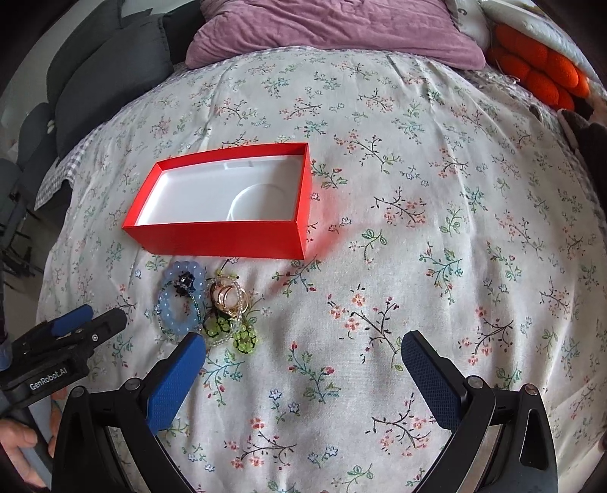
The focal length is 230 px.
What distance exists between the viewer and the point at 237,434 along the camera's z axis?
15.0 centimetres

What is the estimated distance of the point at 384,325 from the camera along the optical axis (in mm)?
175

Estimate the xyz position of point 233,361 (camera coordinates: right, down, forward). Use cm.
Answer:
(-6.1, 8.0, 18.1)

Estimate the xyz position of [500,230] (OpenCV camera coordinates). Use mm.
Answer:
(216, -40, 188)

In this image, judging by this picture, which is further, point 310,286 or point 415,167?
point 415,167

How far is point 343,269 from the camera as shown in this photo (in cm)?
19.2

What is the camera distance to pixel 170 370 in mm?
73

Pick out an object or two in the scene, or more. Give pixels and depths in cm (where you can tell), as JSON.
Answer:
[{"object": "floral sheet", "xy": [436, 247], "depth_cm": 18.9}, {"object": "open red box", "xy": [224, 238], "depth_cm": 18.3}, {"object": "pale blue bead bracelet", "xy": [178, 314]}, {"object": "purple pillow", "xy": [334, 30]}]

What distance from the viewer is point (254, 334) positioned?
7.28 inches

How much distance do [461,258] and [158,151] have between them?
1.467 feet

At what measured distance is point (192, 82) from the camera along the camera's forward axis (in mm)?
331

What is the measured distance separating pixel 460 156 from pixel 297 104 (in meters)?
0.238

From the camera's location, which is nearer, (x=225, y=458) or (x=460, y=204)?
(x=225, y=458)

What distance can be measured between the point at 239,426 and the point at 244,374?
4.6 centimetres

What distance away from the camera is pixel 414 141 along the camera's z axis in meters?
0.243

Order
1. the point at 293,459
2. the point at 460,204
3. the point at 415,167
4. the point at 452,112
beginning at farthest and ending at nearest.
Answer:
the point at 452,112, the point at 415,167, the point at 460,204, the point at 293,459

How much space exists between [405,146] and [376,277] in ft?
0.582

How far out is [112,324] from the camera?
131mm
